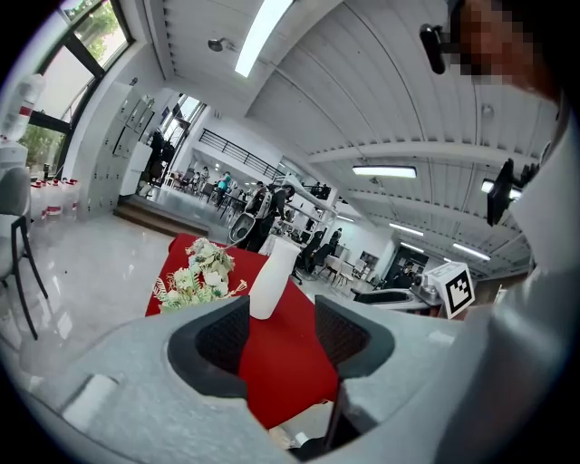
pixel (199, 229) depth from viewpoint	247 centimetres.
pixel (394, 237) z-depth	447 centimetres.
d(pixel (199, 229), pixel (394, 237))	623 centimetres.
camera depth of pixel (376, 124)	149 centimetres.
